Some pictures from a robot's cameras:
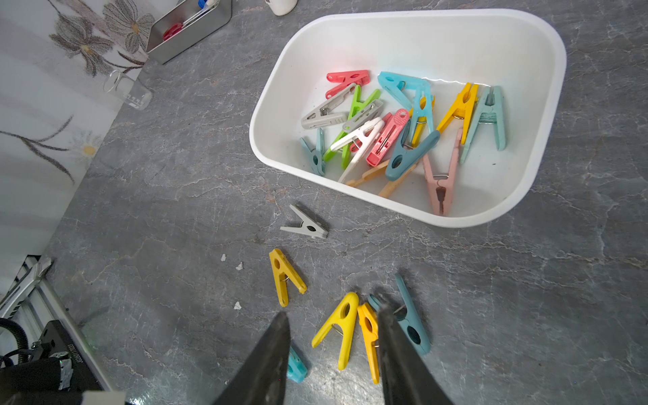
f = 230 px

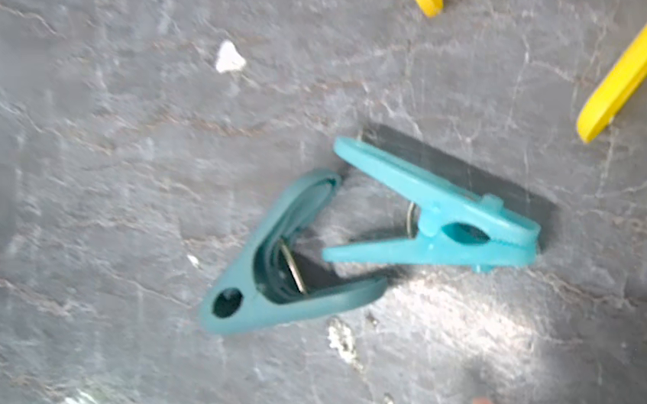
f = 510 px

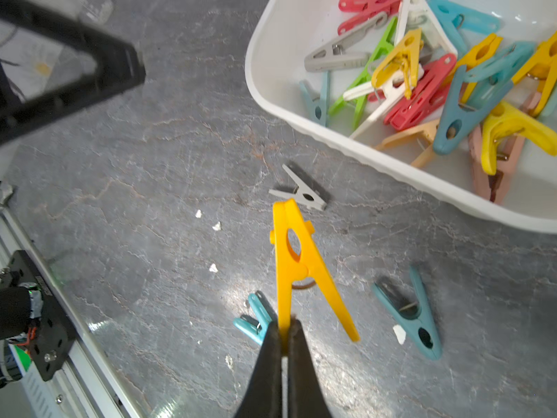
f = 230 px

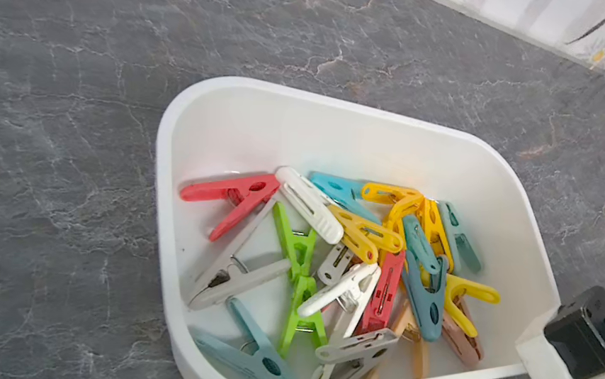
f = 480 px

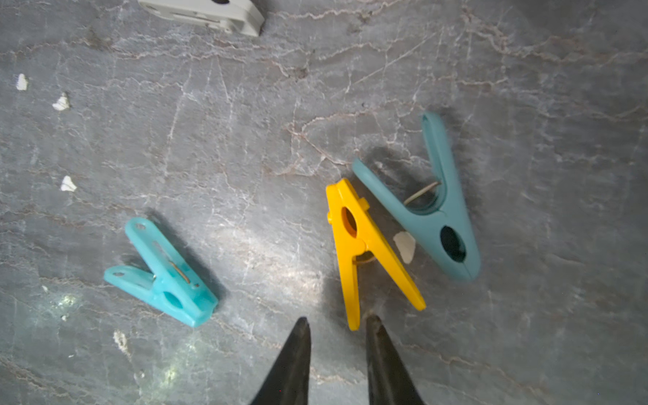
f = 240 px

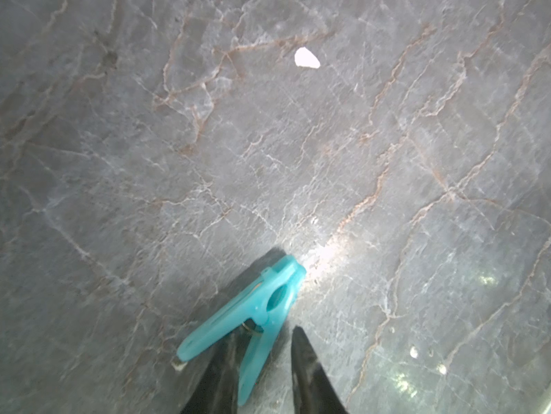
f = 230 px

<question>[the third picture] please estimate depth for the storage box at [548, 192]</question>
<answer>6.0 inches</answer>
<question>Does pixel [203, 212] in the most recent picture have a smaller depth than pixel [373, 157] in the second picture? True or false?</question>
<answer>True</answer>
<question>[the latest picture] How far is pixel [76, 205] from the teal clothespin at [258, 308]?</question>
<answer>3.0 inches</answer>
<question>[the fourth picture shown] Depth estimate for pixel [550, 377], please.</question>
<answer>7.9 inches</answer>
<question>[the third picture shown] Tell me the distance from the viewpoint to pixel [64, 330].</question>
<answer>12.3 inches</answer>
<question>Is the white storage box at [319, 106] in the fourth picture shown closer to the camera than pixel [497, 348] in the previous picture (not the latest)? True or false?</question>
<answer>False</answer>
